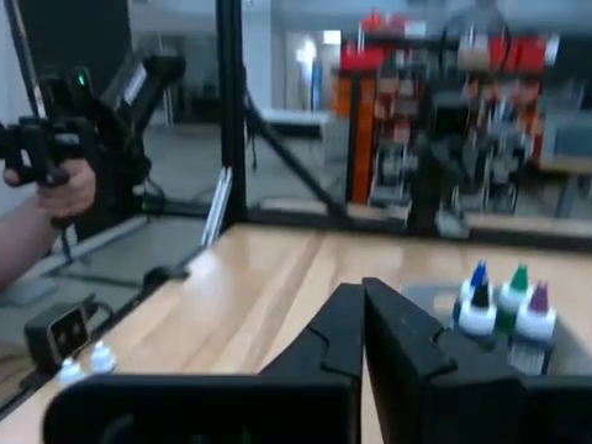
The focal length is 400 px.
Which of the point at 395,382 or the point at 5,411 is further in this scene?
the point at 5,411

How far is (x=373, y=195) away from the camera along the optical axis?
2585 millimetres

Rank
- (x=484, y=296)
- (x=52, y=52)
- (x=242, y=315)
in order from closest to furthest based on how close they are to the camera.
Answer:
(x=484, y=296) < (x=242, y=315) < (x=52, y=52)

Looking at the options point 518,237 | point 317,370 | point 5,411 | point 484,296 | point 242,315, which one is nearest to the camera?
point 317,370

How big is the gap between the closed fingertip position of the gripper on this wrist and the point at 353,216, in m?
0.662

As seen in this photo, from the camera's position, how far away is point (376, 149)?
2.543 m

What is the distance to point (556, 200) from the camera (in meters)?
2.612

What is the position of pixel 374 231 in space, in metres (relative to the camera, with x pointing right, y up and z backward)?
(0.148, -0.018, -0.743)

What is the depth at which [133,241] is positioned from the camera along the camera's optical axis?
285.6 centimetres

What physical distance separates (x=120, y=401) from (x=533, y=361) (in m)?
0.353

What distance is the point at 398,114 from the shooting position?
241.1 cm

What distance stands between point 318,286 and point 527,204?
9.037 ft

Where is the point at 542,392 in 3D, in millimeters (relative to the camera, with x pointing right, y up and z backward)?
(22, -15, -33)

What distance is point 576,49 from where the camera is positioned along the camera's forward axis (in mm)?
3483

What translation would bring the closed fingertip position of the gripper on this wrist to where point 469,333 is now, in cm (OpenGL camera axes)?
(12.4, -7.2, -20.6)

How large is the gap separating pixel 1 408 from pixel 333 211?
21.55 inches

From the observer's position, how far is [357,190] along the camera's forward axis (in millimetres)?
2708

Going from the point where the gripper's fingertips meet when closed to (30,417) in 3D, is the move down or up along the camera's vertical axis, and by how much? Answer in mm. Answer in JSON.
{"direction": "down", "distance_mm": 142}

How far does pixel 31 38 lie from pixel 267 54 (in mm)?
2664

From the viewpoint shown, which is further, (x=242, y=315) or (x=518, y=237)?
(x=518, y=237)

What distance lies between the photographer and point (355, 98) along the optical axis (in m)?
2.538

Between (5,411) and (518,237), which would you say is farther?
(518,237)

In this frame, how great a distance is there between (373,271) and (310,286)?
107 millimetres

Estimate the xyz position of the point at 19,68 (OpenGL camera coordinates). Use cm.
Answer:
(-144.4, 80.3, -216.9)

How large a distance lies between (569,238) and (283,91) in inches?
159.85

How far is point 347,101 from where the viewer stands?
2595 mm

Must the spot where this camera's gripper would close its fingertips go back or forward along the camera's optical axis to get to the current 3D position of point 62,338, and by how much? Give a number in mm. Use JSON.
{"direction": "forward", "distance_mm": 281}
